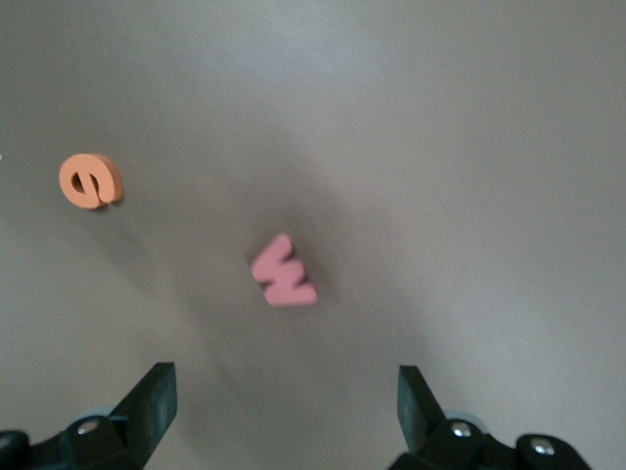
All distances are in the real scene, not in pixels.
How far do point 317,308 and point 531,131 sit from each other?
13.6 cm

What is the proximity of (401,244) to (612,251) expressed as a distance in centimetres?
10.9

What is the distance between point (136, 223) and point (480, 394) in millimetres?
206

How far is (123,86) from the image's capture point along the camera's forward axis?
174 mm

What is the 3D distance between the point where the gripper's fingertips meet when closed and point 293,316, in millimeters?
40

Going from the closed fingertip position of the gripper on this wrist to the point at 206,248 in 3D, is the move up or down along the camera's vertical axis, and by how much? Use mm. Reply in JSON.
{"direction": "up", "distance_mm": 54}

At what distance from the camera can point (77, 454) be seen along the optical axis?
9.6 centimetres

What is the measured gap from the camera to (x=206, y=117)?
0.177 metres

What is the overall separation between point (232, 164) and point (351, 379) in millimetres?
131

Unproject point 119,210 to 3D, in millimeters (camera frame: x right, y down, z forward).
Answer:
(-97, -13, 187)

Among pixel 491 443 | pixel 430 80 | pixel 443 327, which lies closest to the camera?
pixel 491 443

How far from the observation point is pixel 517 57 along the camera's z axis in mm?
172

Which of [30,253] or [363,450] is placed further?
[363,450]

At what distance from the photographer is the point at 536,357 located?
8.06 inches

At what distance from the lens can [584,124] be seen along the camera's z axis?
179mm

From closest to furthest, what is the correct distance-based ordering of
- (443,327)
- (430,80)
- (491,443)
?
(491,443), (430,80), (443,327)

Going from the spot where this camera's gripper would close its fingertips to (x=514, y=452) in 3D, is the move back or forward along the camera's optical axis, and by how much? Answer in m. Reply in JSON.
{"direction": "back", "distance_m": 0.063}

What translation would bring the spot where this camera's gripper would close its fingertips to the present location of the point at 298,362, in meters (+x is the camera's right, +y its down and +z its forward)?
(0.002, 0.009, 0.041)

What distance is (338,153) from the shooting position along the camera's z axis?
18.1 centimetres

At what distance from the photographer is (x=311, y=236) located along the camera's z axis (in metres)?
0.190

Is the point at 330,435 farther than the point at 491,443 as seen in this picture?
Yes

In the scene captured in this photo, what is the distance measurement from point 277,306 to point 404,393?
0.083 m

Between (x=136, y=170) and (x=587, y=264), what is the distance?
23.2 cm

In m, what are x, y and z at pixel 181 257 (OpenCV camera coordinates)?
(-0.068, 0.010, 0.192)

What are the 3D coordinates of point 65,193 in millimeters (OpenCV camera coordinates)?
(-119, -20, 178)

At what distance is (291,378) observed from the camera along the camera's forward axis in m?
0.207
